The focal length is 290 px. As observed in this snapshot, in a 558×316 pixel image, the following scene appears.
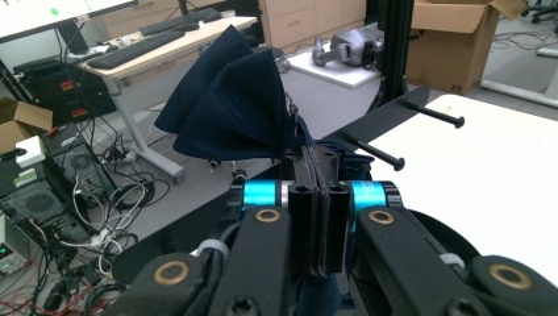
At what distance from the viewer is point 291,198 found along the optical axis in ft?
0.27

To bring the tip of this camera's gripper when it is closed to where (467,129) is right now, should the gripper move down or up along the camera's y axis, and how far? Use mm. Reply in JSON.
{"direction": "up", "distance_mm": 56}

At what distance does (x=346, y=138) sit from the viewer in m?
0.19

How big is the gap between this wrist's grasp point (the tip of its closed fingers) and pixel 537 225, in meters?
0.36

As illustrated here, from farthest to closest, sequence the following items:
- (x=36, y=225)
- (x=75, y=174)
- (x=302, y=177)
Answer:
(x=75, y=174)
(x=36, y=225)
(x=302, y=177)

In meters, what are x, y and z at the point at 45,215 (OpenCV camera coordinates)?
(-0.928, 0.227, 1.124)

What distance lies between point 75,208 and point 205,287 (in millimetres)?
1467

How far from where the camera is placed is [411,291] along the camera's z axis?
49 millimetres

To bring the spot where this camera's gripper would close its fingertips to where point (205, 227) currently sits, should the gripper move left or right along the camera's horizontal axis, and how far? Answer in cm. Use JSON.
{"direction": "left", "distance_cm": 4.8}

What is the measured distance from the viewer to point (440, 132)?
48.7cm

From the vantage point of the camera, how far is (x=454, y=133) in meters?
0.48

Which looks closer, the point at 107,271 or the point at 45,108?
the point at 107,271

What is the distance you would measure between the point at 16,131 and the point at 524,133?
2318mm

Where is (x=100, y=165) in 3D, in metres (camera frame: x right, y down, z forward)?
(-0.866, 0.035, 1.377)

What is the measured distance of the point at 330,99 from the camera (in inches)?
80.09

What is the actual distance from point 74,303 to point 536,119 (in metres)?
1.46

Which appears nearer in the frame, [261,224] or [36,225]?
[261,224]

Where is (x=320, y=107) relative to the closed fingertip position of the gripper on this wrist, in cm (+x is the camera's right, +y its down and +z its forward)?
(27.4, -35.6, 185.0)

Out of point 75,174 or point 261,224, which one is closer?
point 261,224

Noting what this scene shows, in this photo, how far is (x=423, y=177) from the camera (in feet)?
1.34

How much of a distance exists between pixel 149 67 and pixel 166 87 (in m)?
0.56

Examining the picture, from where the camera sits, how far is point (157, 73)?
1.60 m

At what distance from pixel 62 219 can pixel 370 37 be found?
7.704ft

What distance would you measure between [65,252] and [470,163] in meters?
1.46

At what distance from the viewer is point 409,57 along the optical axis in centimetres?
199.9

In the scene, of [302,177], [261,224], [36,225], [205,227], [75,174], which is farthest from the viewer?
[75,174]

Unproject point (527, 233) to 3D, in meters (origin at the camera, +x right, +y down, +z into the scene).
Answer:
(0.278, 0.085, 0.317)
